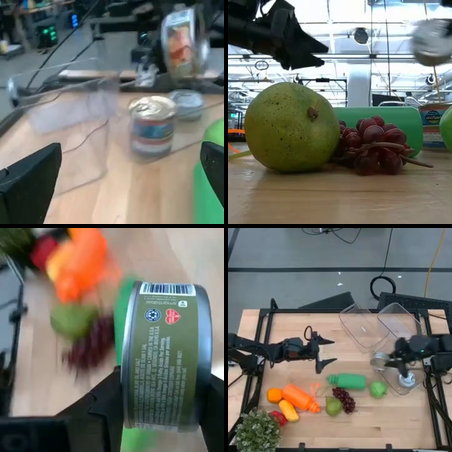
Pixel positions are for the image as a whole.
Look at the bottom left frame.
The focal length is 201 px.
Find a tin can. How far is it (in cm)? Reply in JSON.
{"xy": [165, 355], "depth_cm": 8.0}
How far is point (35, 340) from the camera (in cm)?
48.1
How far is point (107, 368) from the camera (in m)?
0.371
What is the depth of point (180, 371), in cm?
7.9
